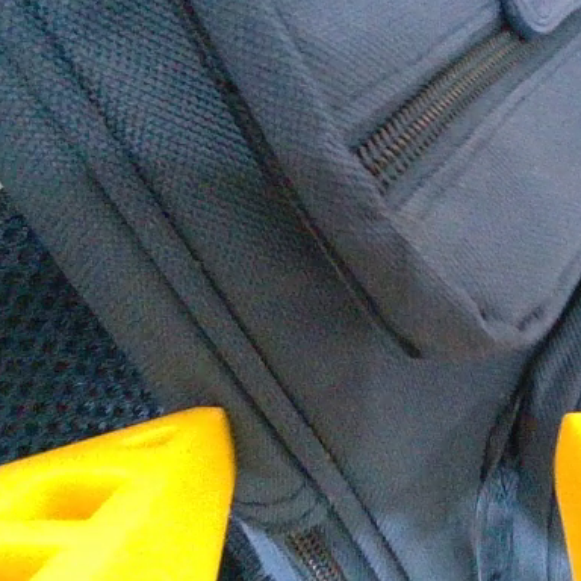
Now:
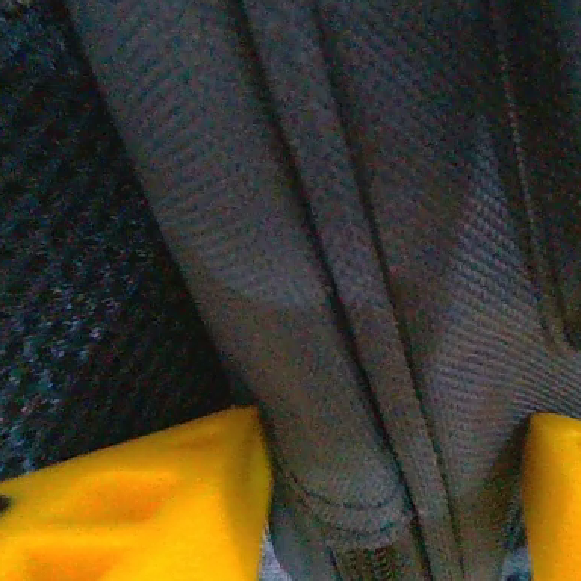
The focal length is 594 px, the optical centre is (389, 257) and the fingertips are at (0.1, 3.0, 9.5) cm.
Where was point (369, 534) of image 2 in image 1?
[295, 523]
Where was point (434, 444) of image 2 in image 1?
[324, 443]
